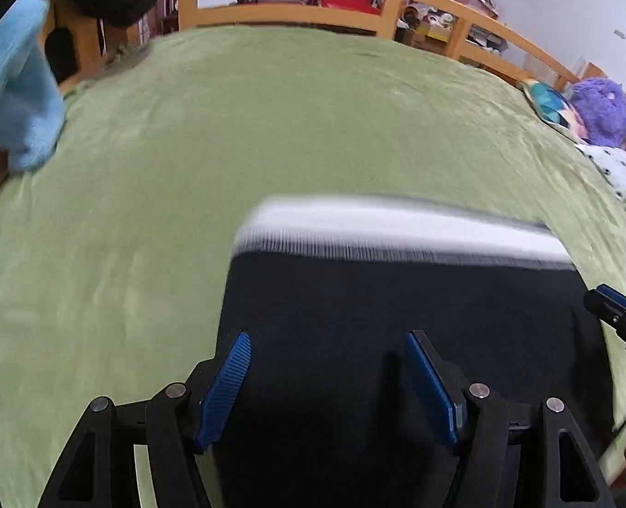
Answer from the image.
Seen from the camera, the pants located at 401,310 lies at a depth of 15.4 cm.
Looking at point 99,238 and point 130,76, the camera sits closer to point 99,238.
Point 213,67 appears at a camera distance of 47.9 cm.
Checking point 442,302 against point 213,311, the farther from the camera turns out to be point 213,311.
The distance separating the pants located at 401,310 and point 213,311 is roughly 13.4 cm.
